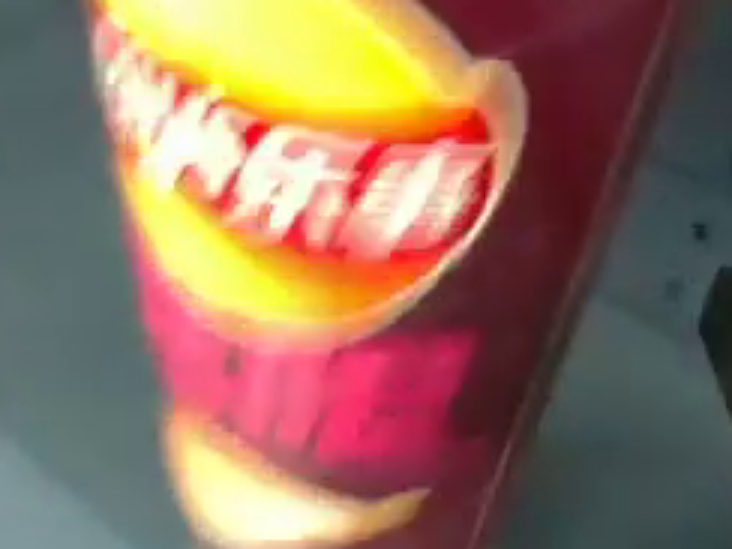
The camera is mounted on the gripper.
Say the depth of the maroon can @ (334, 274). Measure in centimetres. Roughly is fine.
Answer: 10 cm
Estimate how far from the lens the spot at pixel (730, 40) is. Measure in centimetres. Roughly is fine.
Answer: 25 cm
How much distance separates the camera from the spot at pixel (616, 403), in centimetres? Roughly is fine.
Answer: 28 cm
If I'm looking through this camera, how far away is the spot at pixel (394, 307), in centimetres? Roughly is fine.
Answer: 11 cm
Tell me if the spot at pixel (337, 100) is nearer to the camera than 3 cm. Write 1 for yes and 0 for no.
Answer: 0
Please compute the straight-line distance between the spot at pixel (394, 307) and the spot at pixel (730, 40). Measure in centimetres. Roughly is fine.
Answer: 17 cm
